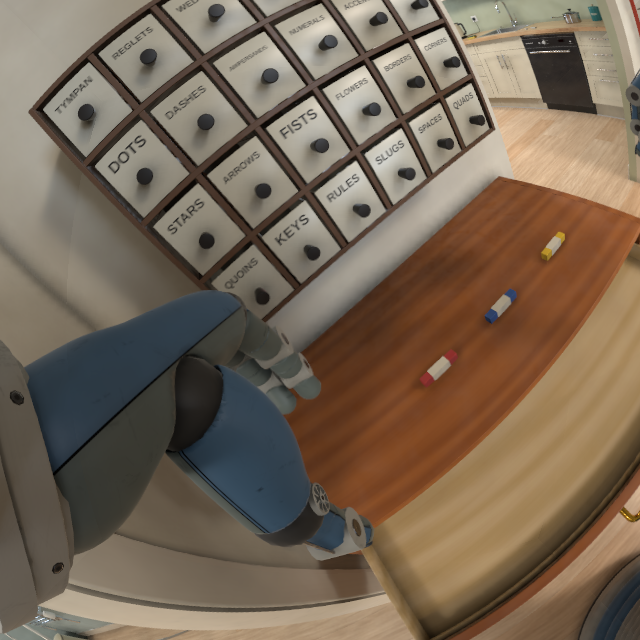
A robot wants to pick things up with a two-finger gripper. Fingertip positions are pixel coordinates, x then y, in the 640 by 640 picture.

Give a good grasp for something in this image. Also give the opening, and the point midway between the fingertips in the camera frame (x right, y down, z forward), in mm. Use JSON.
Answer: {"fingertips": [[432, 362], [447, 376]], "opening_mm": 39, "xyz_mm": [188, 78, 480]}

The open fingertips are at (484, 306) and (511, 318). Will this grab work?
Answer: Yes

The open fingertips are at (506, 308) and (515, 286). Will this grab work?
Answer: No

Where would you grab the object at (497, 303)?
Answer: [[489, 301], [513, 315]]

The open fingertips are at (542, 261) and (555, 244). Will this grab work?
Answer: No

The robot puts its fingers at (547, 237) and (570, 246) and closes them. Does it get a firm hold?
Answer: Yes

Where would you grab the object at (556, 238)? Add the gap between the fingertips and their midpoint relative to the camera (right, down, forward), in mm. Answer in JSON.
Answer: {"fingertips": [[539, 243], [568, 252]], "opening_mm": 64, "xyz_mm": [428, -132, 474]}

